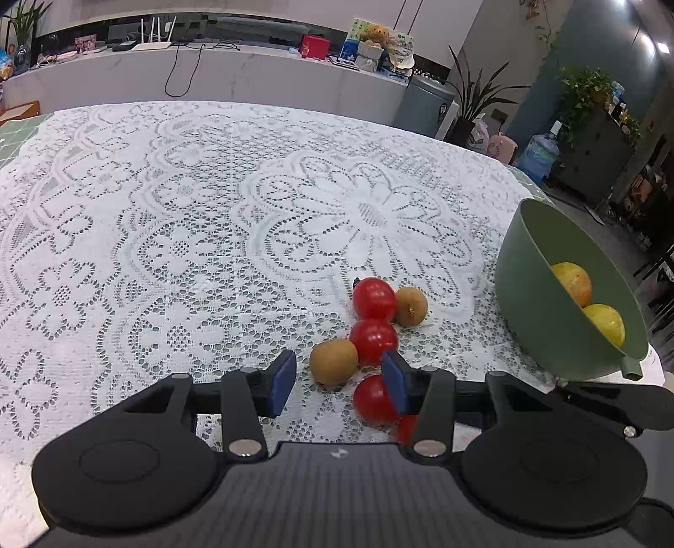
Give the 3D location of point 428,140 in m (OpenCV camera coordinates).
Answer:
(0.172, -0.269, 0.538)

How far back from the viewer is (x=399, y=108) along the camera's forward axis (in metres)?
1.53

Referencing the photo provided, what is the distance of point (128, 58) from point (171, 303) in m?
1.62

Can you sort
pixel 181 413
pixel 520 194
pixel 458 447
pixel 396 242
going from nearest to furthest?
pixel 181 413 < pixel 458 447 < pixel 396 242 < pixel 520 194

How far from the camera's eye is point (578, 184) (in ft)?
7.67

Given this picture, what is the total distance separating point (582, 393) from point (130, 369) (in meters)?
0.25

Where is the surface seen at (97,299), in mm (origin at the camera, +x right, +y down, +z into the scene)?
(-158, 12, 161)

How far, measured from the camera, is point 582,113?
5.759 feet

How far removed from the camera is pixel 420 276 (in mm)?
266

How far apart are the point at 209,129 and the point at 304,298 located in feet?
0.91

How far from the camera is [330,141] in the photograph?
39.5 cm

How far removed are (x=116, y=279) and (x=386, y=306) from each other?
0.18 meters

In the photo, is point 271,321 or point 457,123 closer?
point 271,321

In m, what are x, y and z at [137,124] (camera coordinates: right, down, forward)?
(-0.261, -0.204, 0.311)

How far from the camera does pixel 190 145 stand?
30.2cm

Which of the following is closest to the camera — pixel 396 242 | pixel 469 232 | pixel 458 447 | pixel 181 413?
pixel 181 413

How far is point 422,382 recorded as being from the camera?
0.348ft

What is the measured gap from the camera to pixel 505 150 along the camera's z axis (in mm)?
1922

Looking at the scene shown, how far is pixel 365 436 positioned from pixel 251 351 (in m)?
0.08

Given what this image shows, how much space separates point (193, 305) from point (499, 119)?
267.3cm

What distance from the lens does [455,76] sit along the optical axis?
1.68 meters

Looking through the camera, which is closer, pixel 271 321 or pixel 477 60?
pixel 271 321

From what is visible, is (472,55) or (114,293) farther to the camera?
(472,55)
